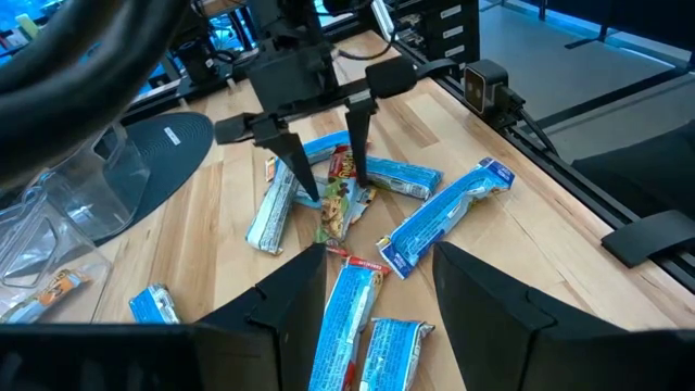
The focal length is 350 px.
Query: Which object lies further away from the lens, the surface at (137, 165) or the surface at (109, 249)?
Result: surface at (137, 165)
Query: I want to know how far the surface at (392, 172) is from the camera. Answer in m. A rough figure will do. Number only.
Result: 0.35
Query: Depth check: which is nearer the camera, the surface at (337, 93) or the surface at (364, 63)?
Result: surface at (337, 93)
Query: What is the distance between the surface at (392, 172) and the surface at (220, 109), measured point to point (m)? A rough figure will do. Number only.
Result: 0.43
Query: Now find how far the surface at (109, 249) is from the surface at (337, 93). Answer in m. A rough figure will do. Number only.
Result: 0.34
